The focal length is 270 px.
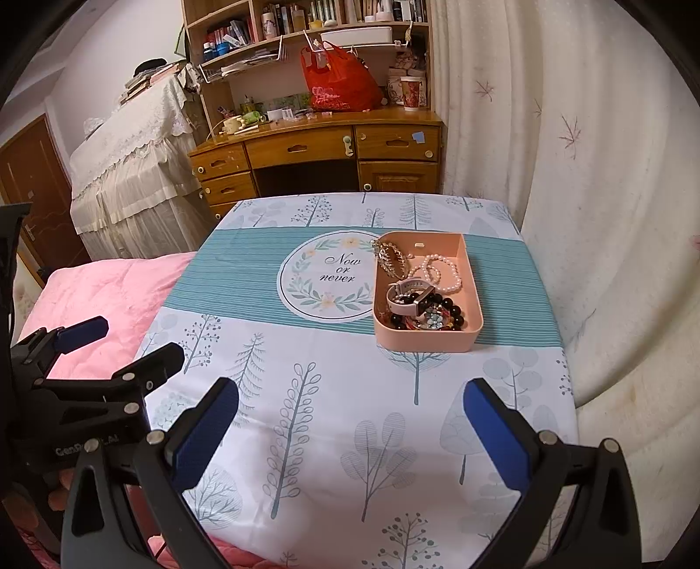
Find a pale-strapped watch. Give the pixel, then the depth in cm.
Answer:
[405, 300], 34.7 cm

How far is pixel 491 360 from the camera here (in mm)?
291

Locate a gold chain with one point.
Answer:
[390, 256]

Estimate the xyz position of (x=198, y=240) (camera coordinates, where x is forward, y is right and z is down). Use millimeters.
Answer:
(1329, -879, -351)

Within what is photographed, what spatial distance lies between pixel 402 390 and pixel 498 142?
0.64m

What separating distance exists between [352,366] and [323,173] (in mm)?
1363

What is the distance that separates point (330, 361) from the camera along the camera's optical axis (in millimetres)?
318

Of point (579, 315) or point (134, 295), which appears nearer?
point (579, 315)

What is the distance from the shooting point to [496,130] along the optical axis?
505 millimetres

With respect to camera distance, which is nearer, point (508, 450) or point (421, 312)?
point (508, 450)

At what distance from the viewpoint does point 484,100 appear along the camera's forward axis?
0.48 metres

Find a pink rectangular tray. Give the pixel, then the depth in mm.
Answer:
(470,291), 324 mm

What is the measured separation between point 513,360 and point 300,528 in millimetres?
312

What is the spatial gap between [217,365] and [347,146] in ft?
3.17

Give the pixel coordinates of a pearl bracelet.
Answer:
(442,274)

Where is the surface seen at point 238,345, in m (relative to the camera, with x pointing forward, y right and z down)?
(0.346, -0.158, 0.060)

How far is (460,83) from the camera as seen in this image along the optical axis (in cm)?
54.8

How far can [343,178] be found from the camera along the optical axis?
1423 millimetres

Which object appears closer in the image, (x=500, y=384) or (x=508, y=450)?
(x=508, y=450)

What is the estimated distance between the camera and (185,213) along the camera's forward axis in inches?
46.98

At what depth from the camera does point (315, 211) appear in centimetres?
54.3
